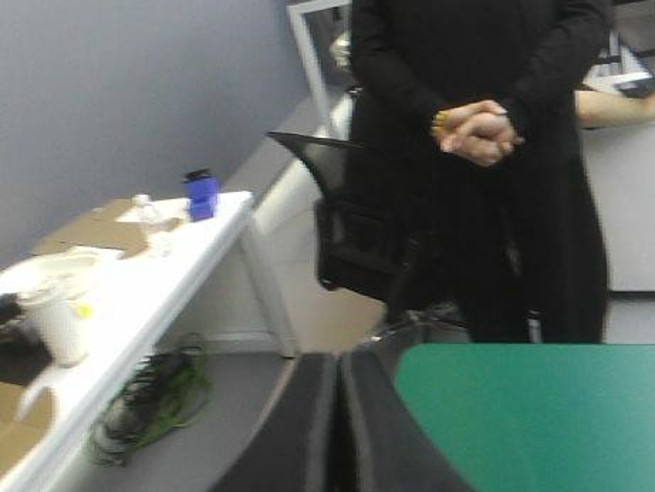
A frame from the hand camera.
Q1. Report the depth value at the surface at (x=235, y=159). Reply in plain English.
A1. It's about 3.9 meters away.

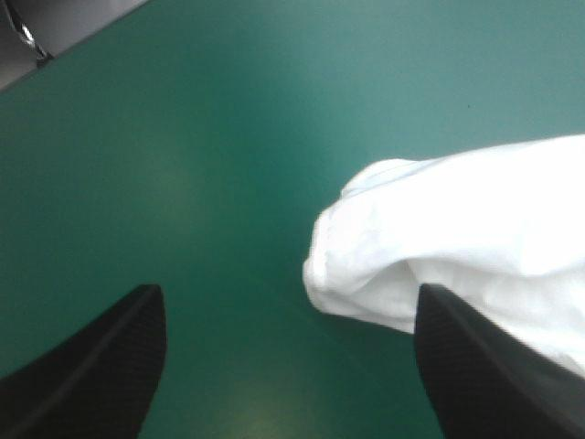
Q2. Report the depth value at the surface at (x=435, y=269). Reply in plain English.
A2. It's about 0.2 meters away.

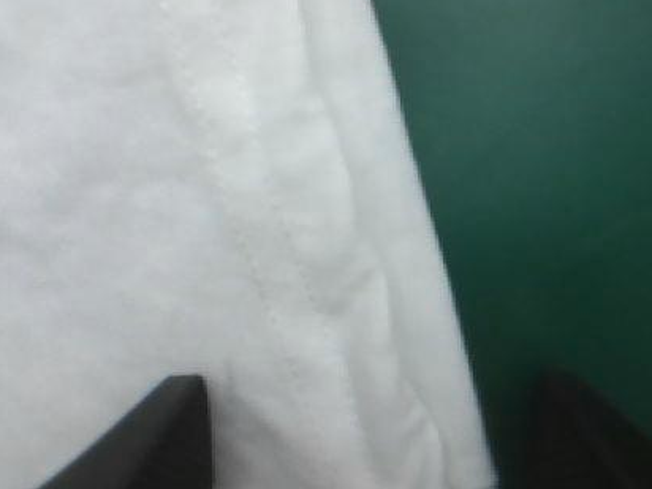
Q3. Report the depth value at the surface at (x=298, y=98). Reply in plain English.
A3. It's about 0.1 meters away.

